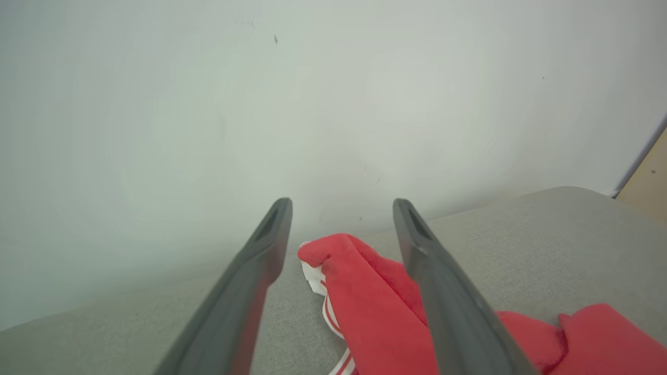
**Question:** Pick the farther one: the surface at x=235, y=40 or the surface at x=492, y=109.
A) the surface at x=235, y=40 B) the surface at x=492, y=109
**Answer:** B

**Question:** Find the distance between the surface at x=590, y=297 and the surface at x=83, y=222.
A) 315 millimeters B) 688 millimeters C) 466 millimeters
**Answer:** B

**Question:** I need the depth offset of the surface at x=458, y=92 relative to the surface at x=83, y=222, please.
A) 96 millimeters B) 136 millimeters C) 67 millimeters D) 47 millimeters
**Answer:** B

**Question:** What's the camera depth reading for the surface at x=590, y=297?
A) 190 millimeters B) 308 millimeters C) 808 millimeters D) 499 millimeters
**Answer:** B

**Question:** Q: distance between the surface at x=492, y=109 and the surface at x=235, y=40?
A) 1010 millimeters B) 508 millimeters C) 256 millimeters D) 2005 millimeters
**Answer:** B

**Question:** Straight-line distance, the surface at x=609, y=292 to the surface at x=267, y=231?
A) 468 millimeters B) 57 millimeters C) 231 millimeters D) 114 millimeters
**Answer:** A

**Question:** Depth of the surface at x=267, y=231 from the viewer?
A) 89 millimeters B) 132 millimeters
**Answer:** A

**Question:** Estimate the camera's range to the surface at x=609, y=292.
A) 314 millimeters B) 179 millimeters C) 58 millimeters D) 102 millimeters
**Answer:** A

